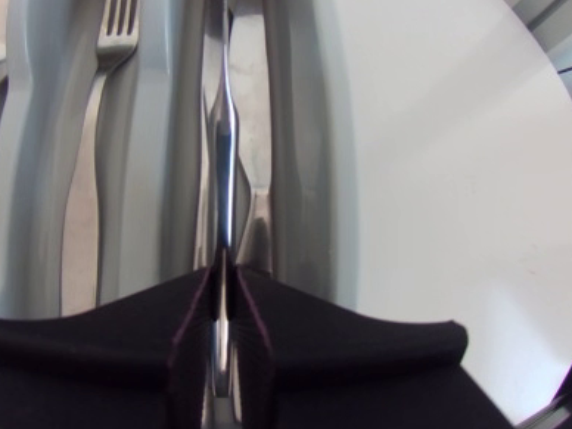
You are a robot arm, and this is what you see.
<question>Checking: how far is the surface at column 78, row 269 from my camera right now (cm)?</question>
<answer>That's 11.9 cm.</answer>
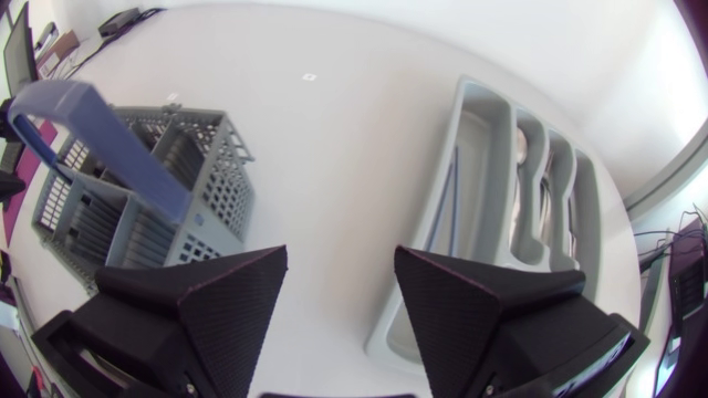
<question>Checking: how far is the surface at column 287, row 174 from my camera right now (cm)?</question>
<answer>That's 27.3 cm.</answer>
